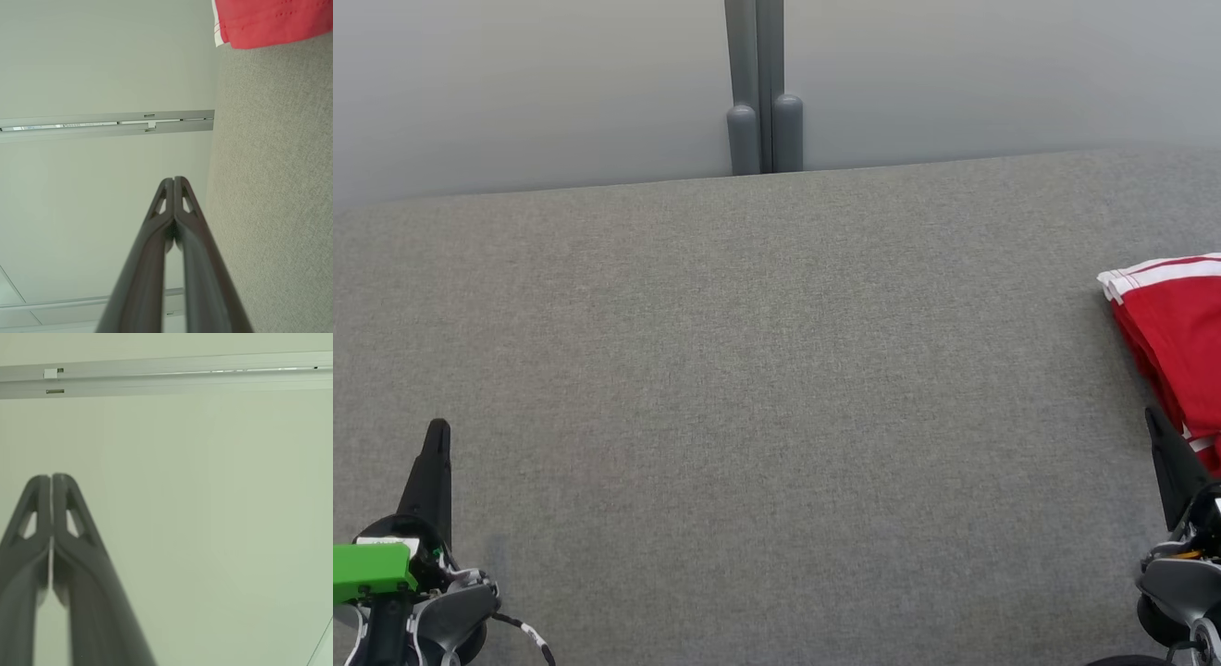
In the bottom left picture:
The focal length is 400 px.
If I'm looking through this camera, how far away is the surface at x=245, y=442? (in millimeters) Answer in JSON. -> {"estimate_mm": 848}
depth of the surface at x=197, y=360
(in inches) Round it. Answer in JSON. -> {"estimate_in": 28}
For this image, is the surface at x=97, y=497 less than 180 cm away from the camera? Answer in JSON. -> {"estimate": true}
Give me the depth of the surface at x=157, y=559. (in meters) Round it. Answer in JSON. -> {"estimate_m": 0.98}
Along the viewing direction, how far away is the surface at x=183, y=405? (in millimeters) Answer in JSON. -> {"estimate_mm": 778}
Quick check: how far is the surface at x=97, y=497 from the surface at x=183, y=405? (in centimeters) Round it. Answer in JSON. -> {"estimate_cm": 27}
